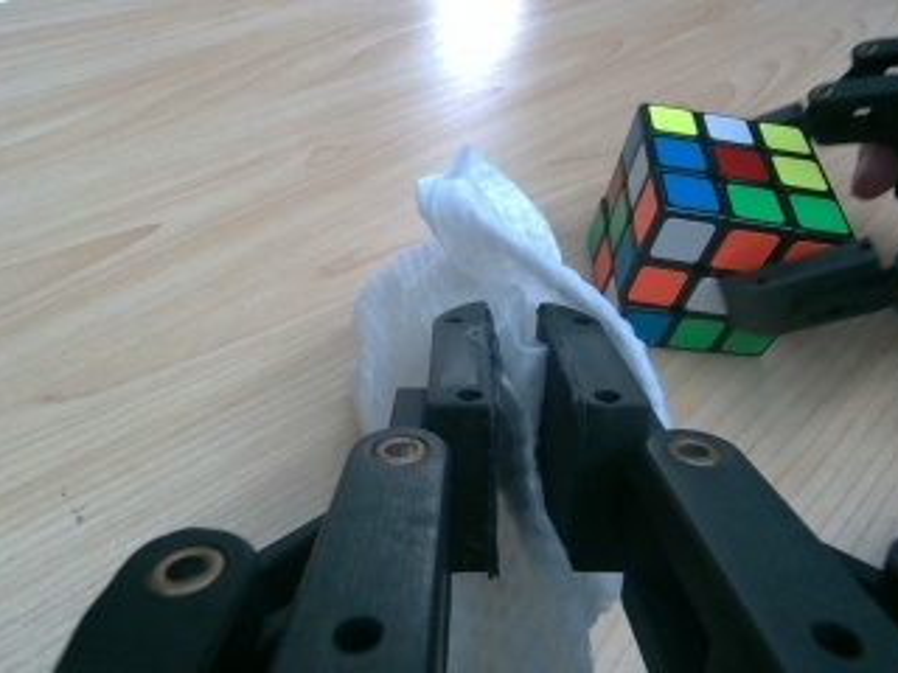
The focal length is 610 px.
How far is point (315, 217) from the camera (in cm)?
23.0
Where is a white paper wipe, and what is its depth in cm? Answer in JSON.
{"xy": [523, 612], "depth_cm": 9.3}
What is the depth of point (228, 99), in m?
0.27
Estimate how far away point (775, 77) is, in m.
0.34
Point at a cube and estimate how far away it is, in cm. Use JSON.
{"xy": [716, 203], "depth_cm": 16.9}
